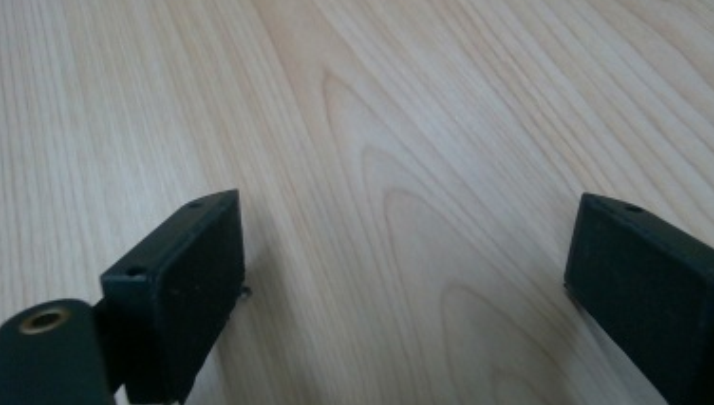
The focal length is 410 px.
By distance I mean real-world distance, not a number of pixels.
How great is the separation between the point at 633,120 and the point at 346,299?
104 millimetres

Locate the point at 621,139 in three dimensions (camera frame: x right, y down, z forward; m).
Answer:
(0.081, -0.019, 0.123)

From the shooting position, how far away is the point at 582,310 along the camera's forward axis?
10.2 centimetres

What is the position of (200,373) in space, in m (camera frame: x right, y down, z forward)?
(-0.037, 0.040, 0.097)

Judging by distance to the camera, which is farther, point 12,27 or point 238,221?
point 12,27

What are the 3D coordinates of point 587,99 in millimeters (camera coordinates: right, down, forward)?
(74, -33, 130)

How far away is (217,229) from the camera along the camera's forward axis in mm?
80

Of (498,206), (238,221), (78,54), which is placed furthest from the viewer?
(78,54)

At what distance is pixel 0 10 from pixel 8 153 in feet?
0.222

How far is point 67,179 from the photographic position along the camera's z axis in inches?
4.76

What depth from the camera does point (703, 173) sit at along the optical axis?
0.117m

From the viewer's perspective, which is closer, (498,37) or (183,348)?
(183,348)

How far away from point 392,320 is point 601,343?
2.00 inches

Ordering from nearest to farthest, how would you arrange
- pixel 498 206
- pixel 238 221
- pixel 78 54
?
pixel 238 221 → pixel 498 206 → pixel 78 54

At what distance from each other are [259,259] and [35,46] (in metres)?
0.117

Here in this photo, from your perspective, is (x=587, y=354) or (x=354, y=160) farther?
(x=354, y=160)

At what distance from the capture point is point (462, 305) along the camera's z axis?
0.103 metres

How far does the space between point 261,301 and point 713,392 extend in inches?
3.51

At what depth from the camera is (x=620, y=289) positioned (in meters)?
0.075

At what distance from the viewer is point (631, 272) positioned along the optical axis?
7.2cm

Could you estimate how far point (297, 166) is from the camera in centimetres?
12.1

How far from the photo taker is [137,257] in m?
0.066

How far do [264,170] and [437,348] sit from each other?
0.222ft
